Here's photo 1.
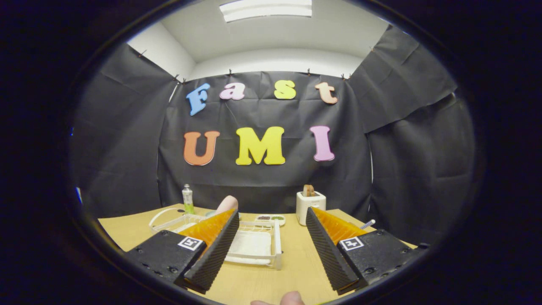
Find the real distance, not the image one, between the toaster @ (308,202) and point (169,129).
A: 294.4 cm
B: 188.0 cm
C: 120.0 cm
C
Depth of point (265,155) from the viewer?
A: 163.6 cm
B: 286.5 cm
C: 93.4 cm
C
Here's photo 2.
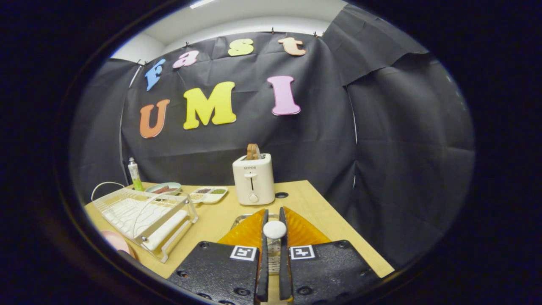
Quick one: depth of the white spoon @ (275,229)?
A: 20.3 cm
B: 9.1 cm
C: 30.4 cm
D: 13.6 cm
B
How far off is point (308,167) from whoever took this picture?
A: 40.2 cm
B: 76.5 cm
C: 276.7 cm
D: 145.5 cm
B
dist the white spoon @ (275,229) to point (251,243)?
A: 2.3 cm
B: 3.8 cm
A
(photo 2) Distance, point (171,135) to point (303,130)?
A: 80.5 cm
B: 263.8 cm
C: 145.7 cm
A
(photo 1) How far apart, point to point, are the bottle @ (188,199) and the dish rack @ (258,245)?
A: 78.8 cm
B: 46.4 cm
B
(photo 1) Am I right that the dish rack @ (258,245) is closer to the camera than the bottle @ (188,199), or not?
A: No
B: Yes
B
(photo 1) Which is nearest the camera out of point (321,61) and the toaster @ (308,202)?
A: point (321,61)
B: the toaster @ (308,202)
B
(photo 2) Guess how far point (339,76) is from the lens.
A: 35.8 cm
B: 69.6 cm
B
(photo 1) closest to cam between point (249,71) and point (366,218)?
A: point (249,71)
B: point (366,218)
B
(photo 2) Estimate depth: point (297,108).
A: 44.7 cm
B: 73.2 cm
B
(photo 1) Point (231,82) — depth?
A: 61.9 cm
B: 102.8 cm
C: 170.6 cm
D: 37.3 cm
B
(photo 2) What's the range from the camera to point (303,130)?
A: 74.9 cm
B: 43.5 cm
A
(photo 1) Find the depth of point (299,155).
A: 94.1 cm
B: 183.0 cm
A
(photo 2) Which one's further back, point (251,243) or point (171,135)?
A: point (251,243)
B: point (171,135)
B
